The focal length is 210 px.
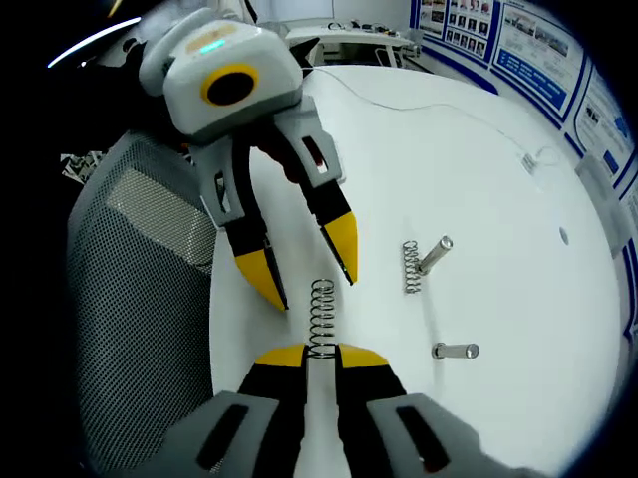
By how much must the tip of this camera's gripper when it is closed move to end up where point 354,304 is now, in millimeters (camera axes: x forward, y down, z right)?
(63, -8, 25)

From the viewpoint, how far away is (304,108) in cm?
11.6

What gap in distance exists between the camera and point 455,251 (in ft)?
0.670

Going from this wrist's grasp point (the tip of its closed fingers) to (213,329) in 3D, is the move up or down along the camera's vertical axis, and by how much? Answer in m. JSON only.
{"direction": "down", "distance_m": 0.023}

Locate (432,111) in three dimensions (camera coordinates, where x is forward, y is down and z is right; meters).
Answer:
(0.346, -0.298, 0.240)

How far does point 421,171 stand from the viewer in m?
0.258

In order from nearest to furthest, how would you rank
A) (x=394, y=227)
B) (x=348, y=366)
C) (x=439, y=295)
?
(x=348, y=366) < (x=439, y=295) < (x=394, y=227)

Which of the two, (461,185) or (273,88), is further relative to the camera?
(461,185)

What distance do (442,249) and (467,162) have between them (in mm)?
236

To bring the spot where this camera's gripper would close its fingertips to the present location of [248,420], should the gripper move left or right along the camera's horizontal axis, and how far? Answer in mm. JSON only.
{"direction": "left", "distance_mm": 26}

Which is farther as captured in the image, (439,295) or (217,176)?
(439,295)

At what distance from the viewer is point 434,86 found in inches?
17.00

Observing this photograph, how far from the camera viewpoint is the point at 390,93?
383mm

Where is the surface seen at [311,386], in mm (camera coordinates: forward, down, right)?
(157, 124, -10)

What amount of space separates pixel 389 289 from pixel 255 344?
0.450ft

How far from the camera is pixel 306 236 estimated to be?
0.729 ft

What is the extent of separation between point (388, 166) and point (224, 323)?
0.276m

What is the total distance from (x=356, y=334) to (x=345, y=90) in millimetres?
494

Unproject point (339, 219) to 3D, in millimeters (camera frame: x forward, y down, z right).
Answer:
(129, -17, 10)

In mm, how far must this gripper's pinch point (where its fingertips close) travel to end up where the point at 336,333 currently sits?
55

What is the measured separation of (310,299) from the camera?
19.2cm

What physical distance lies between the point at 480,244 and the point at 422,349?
14.7 cm

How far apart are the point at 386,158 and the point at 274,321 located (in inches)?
9.90

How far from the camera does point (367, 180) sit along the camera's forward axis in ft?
0.830

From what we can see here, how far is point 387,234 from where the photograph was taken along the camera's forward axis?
0.218 meters

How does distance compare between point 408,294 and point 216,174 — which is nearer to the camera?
point 216,174

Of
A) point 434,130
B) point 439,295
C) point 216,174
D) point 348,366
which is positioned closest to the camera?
point 348,366
